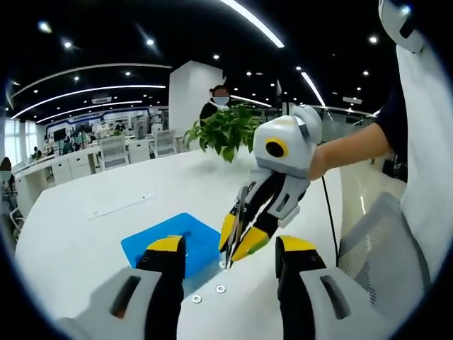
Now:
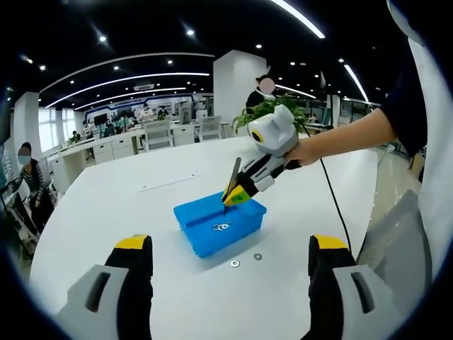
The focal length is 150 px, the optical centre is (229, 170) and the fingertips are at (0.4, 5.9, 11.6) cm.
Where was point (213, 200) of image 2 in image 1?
[166, 227]
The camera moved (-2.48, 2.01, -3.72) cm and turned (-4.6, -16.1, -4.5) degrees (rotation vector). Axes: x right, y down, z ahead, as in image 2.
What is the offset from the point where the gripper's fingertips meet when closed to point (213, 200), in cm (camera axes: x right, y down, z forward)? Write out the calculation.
In image 1: (166, 227)
Lens distortion: too large to triangulate
Depth ≈ 35.7 cm
Right of the camera ≈ -3.9 cm
Down from the camera ≈ 7.3 cm
From the fingertips = (right, down, depth) - fingertips = (-3.9, 7.3, 35.7) - (0.4, 5.9, 11.6) = (-4.3, 1.4, 24.1) cm
Would closing now pinch that exact spot? no
